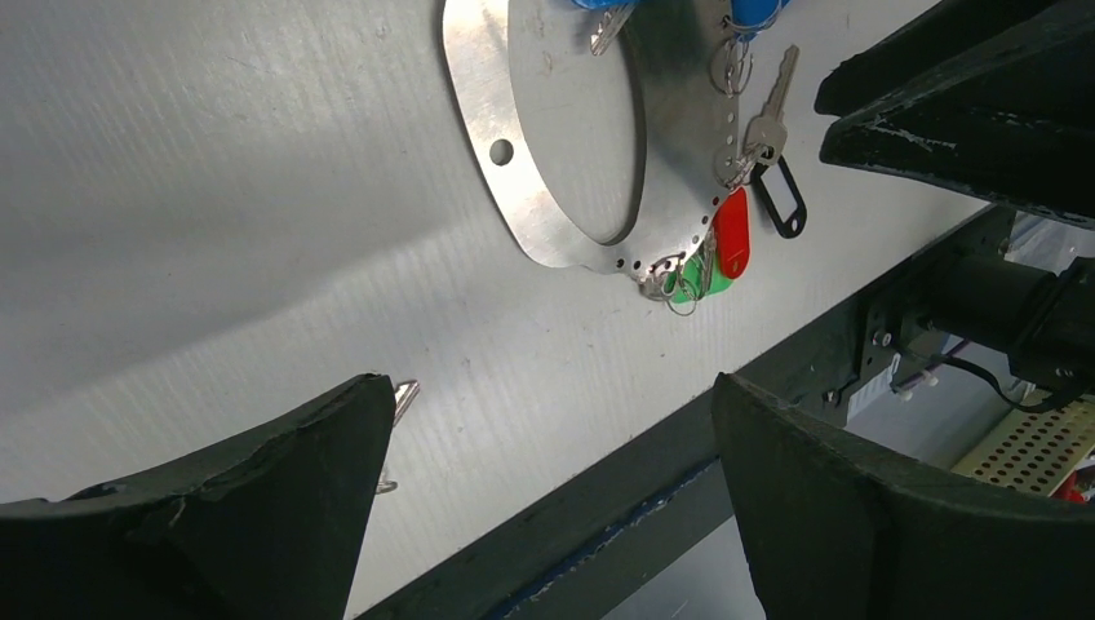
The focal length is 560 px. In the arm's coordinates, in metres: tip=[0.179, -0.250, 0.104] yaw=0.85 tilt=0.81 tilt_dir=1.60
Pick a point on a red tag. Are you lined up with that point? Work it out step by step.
Red tag: pixel (731, 218)
Spot straight below the gripper: (421, 306)
Offset right in the picture ≈ 0.156 m
Offset up in the picture ≈ 0.018 m
Picture right, in the arm's axes = (cos(yaw), sin(yaw)) = (cos(0.85), sin(0.85)) = (0.660, 0.751)
Picture up, in the arm's axes = (-sin(yaw), cos(yaw)) = (-0.751, 0.660)
Move = offset right · picture right + offset up · picture up = 0.156 · (0.660, 0.751) + 0.018 · (-0.751, 0.660) = (0.089, 0.129) m
New position = tip + move = (0.179, -0.250) + (0.089, 0.129) = (0.268, -0.121) m
Length of the move = √(0.089² + 0.129²) = 0.157 m
Lined up (within 0.02 m)? 0.157 ≥ 0.02, so no
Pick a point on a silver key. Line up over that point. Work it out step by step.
Silver key: pixel (766, 132)
Spot straight below the gripper: (421, 306)
Offset right in the picture ≈ 0.177 m
Offset up in the picture ≈ 0.058 m
Picture right, in the arm's axes = (cos(yaw), sin(yaw)) = (cos(0.85), sin(0.85)) = (0.660, 0.751)
Picture up, in the arm's axes = (-sin(yaw), cos(yaw)) = (-0.751, 0.660)
Move = offset right · picture right + offset up · picture up = 0.177 · (0.660, 0.751) + 0.058 · (-0.751, 0.660) = (0.073, 0.171) m
New position = tip + move = (0.179, -0.250) + (0.073, 0.171) = (0.252, -0.079) m
Length of the move = √(0.073² + 0.171²) = 0.186 m
Lined up before moving (within 0.02 m)? 0.186 ≥ 0.02, so no
